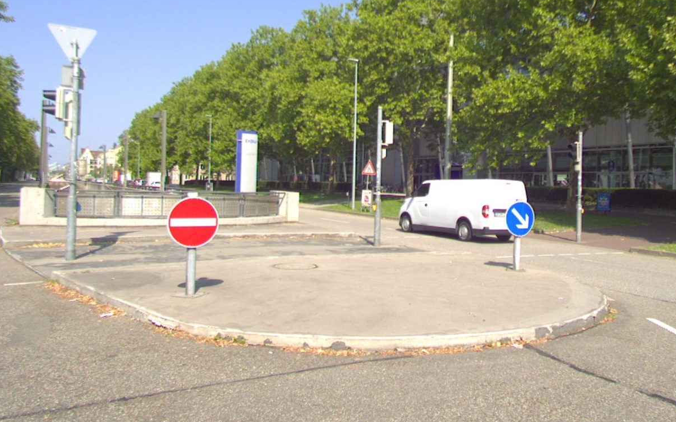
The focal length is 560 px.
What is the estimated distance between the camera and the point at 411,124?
38.5 metres

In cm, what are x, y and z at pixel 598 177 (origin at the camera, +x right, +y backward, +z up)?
(2333, -4822, 288)

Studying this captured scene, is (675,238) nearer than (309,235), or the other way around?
(309,235)

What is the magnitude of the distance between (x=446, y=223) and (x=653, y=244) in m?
6.87

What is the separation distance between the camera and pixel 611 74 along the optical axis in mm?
24351

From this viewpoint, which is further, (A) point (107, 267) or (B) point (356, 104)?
(B) point (356, 104)

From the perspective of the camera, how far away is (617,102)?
22.4 meters

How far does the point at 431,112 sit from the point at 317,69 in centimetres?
1032

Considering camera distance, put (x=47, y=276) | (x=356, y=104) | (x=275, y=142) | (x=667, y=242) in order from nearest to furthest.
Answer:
(x=47, y=276) < (x=667, y=242) < (x=356, y=104) < (x=275, y=142)

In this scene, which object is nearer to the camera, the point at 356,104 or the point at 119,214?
the point at 119,214

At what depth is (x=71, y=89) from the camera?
1114 centimetres

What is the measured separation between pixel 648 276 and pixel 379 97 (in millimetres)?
26303

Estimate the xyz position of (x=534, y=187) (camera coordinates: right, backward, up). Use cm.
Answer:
(586, -1619, 66)

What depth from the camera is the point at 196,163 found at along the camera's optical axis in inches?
2964

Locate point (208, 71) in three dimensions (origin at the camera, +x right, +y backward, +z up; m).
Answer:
(-16.65, -74.07, 17.67)

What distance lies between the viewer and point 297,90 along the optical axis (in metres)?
45.0

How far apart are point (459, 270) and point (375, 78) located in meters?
27.1

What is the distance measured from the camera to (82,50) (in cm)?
1131

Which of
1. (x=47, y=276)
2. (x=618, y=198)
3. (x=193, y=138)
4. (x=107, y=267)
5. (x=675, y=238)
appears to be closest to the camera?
(x=47, y=276)

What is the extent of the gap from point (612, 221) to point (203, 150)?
55442mm

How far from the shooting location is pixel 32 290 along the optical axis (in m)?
8.70

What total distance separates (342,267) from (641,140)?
43.2 meters

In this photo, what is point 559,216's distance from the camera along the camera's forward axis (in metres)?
26.3
